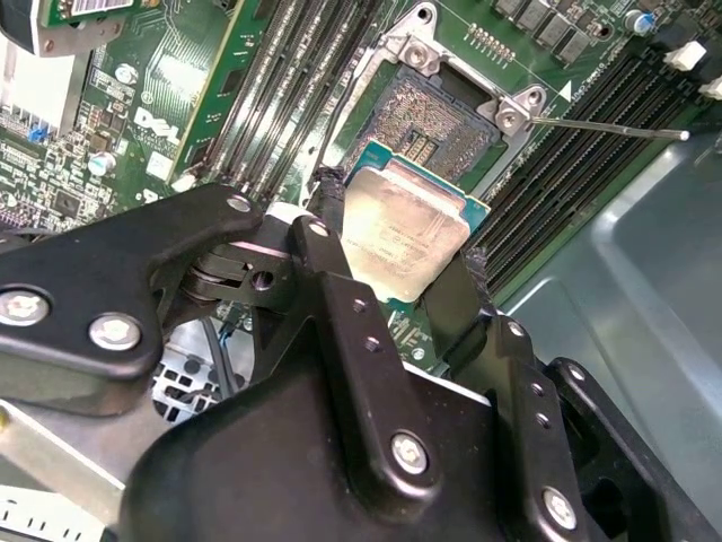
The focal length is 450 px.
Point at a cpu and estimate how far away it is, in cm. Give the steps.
Pixel: (408, 239)
Endpoints: (345, 198), (449, 261)
Apparent span = √((449 - 345)² + (261 - 198)²) = 122 px
Actual span ≈ 4.1 cm
Depth = focal length · actual span / apparent span = 450 · 4.1 / 122 = 15.1 cm
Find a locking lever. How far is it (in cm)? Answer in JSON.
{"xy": [609, 128], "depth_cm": 14.3}
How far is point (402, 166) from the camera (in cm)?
13.8
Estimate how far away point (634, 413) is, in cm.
15.2
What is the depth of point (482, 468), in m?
0.08
